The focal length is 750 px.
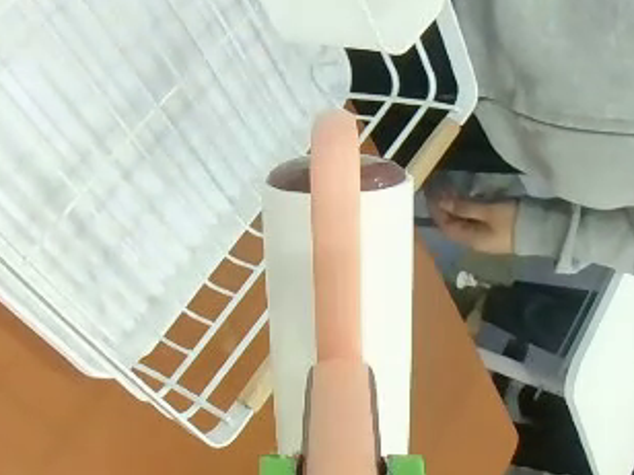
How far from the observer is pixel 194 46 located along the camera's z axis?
495 millimetres

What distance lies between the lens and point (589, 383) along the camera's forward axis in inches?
42.80

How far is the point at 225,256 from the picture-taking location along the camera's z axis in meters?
0.553

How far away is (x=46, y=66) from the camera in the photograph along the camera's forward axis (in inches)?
16.46

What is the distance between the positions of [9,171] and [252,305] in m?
0.233

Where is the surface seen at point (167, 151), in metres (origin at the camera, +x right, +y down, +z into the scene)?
(-0.101, -0.059, 0.496)

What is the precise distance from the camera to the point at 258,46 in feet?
1.753

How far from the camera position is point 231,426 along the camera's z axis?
411 mm

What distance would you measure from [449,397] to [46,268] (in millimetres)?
548

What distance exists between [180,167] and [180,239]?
5.1cm

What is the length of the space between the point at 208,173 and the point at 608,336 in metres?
0.811

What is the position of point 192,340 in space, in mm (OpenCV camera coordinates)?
(-93, 76, 548)

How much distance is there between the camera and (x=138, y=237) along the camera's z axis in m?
0.494

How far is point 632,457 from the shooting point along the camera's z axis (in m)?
1.394

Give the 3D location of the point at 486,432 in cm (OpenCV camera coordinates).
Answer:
(22.6, 25.8, 95.0)

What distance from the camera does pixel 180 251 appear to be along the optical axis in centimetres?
52.2

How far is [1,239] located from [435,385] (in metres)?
0.541
